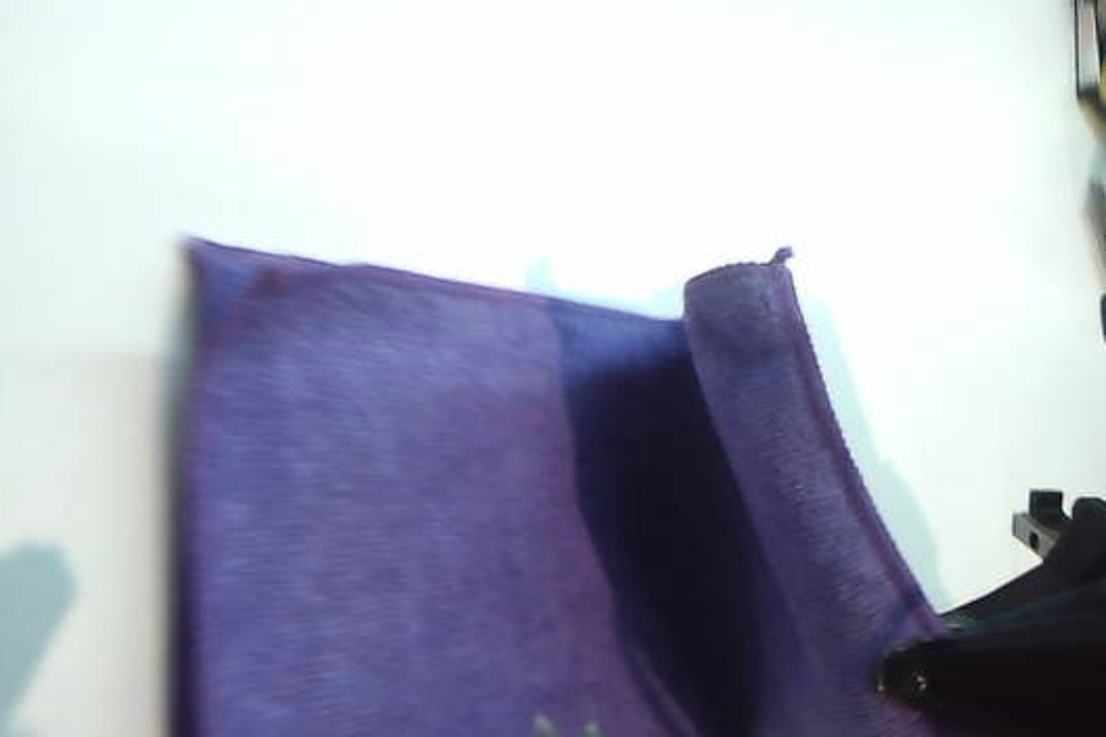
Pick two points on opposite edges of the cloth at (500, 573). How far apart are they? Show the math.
Actual size ≈ 17.2 cm
Edges: (180, 563), (915, 587)
Size in pixels = sqrt((915 - 180)^2 + (587 - 563)^2) = 735 px
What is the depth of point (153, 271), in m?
0.213
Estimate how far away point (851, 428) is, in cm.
43.7
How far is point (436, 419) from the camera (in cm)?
25.2
